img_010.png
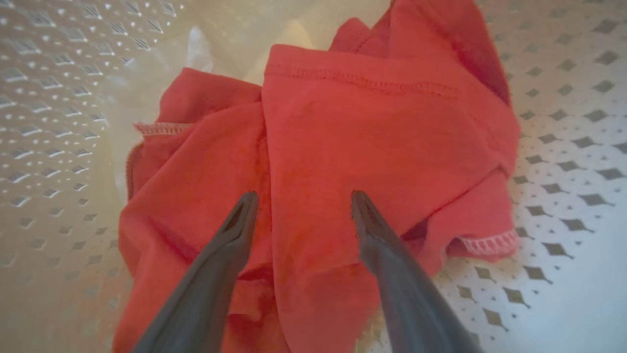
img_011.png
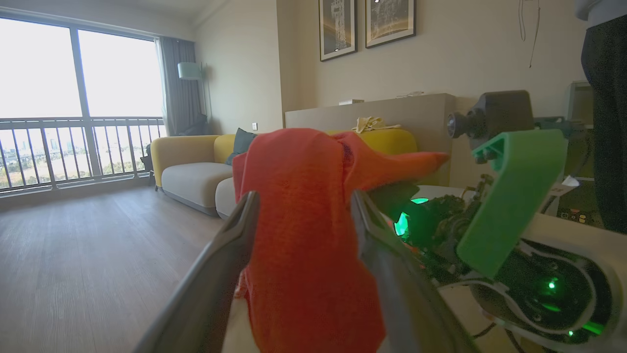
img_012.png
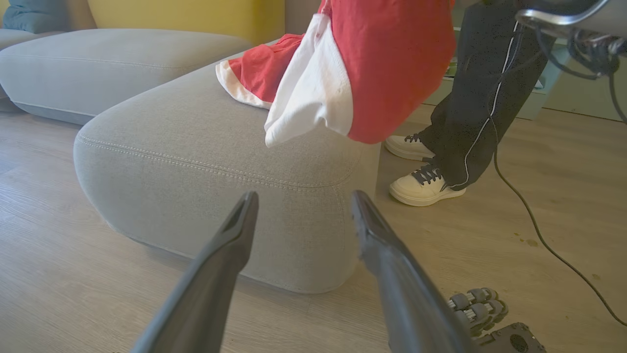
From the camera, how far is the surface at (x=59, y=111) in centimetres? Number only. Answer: 100.1
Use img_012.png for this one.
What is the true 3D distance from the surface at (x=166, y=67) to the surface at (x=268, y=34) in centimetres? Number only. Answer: 59.0
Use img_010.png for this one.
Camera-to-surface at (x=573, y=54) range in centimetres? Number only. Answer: 9.7
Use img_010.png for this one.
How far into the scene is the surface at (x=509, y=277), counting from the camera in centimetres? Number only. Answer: 10.6
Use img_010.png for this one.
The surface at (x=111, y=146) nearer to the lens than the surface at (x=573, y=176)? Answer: Nope.
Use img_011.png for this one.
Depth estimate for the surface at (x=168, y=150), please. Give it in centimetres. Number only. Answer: 251.9
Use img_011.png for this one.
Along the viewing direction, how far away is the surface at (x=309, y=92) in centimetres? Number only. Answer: 248.2
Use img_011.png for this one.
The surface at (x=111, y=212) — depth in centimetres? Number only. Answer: 209.3
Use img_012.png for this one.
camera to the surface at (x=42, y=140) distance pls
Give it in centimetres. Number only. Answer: 100.9
